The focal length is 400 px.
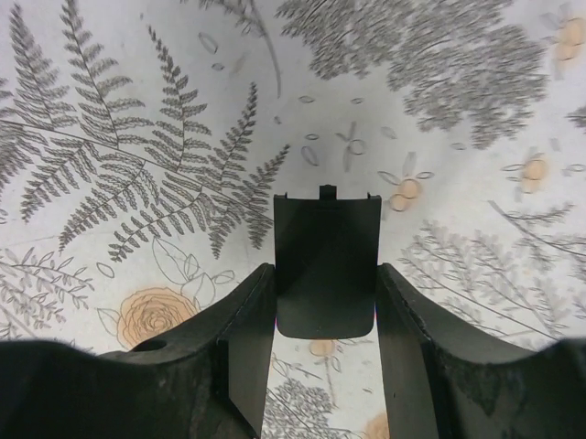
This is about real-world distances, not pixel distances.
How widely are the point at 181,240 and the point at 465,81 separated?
5.61 inches

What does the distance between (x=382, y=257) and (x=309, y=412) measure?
0.318 ft

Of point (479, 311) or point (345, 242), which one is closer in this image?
point (345, 242)

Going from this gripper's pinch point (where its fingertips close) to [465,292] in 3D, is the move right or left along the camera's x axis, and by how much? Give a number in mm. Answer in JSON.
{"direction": "right", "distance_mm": 76}

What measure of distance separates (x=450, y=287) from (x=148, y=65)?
0.169m

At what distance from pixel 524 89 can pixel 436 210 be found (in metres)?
0.065

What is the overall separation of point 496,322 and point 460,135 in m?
0.103

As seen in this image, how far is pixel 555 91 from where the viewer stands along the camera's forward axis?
166 millimetres

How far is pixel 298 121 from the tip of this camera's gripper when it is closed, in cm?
6.5

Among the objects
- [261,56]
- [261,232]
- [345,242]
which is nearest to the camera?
[345,242]

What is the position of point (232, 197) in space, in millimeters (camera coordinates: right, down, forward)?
(-26, -10, 177)

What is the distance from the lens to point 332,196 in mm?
136

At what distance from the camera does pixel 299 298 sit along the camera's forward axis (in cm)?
14.9

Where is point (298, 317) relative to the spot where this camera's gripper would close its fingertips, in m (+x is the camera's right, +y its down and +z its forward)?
(-0.010, 0.018, 0.004)

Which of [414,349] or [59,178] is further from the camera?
[59,178]

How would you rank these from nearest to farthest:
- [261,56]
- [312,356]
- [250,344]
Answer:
[250,344], [261,56], [312,356]

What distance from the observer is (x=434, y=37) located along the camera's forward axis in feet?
0.520

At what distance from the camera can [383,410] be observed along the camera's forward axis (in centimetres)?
21.5

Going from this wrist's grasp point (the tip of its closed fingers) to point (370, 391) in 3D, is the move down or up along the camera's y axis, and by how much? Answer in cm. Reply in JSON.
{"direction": "down", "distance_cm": 7.4}

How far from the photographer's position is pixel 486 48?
0.160 meters

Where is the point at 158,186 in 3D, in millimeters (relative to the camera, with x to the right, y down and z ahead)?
(-57, -14, 175)

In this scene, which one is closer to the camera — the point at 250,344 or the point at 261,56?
the point at 250,344

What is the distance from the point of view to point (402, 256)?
0.615 ft

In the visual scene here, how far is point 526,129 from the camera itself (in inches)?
6.71

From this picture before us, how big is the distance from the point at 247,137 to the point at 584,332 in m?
0.209

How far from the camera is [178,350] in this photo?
2.81 inches

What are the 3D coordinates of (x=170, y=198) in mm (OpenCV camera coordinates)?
(-52, -9, 176)
